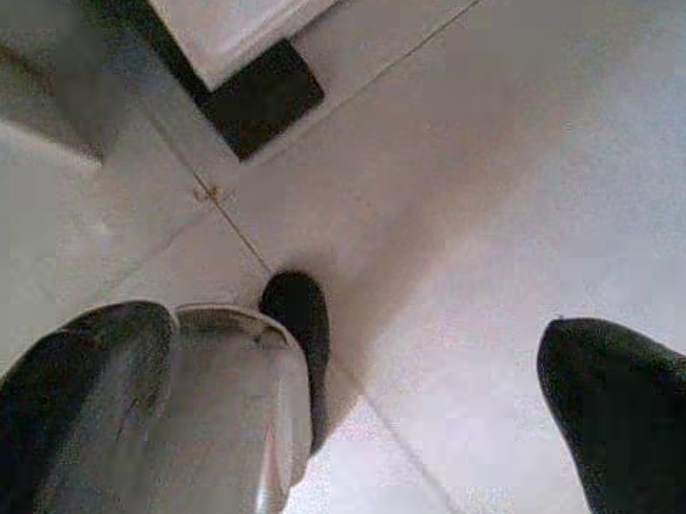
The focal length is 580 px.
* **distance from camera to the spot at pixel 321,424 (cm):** 63.2
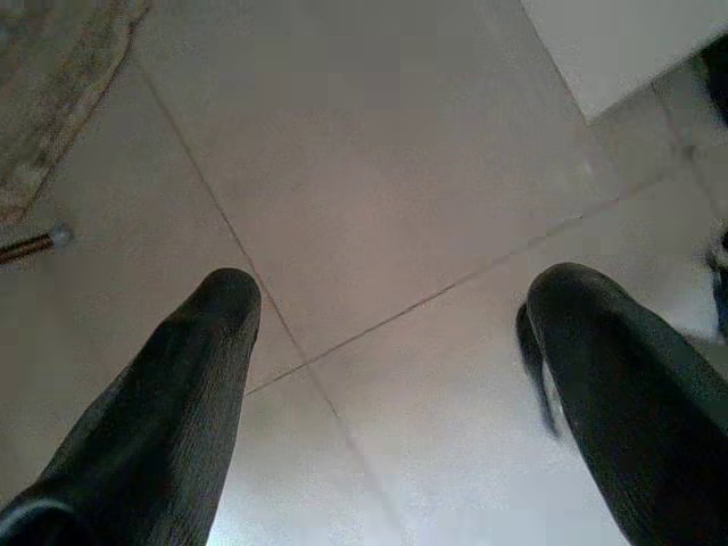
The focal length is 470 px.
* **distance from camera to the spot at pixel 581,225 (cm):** 61.5
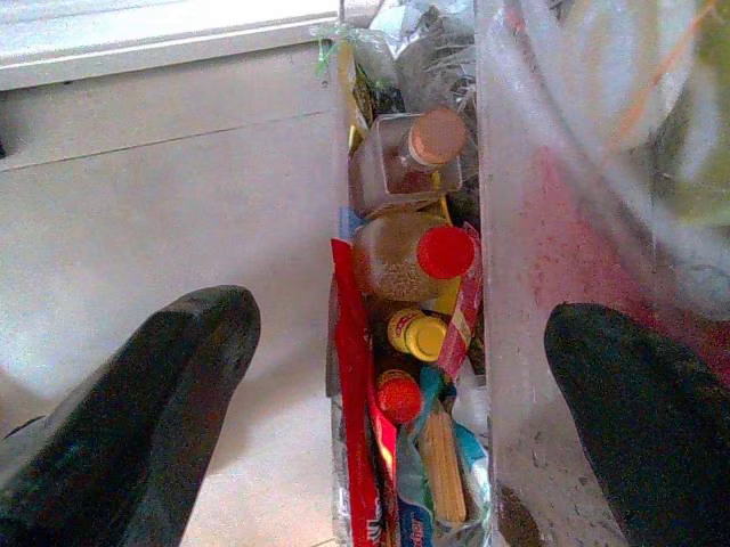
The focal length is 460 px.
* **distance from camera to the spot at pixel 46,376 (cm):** 59.4
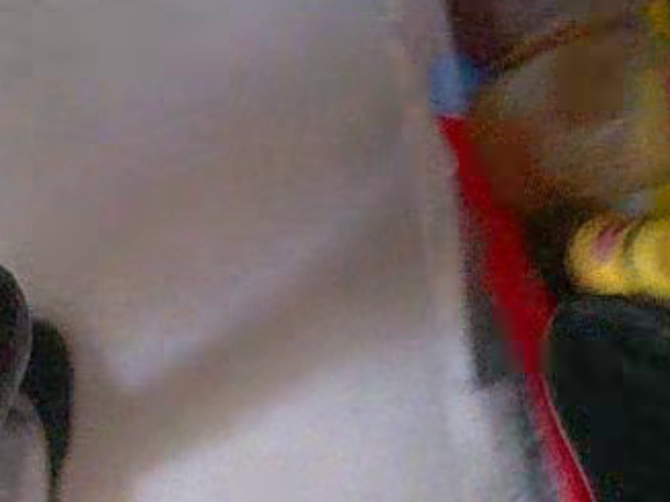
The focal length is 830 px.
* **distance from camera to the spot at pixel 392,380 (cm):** 67.1
